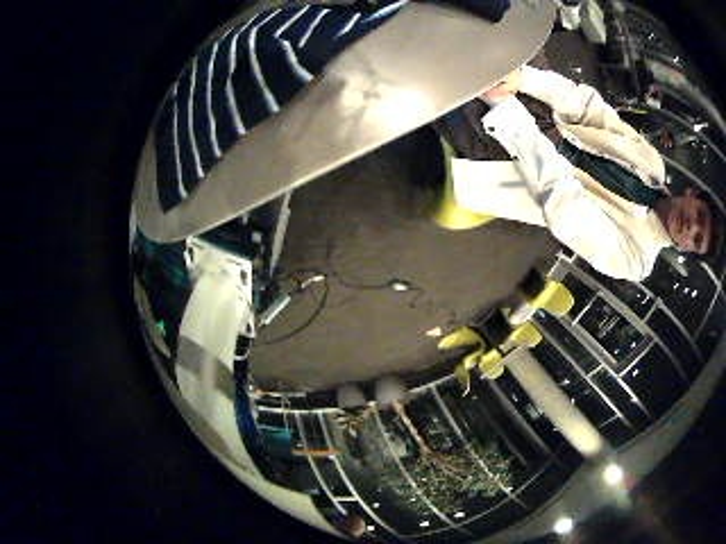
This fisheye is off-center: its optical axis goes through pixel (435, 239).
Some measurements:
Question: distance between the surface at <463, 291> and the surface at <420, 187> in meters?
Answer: 1.234m.

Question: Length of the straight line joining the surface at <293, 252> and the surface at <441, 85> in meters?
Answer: 1.093m.

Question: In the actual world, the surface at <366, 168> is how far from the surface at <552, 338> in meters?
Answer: 3.874m.

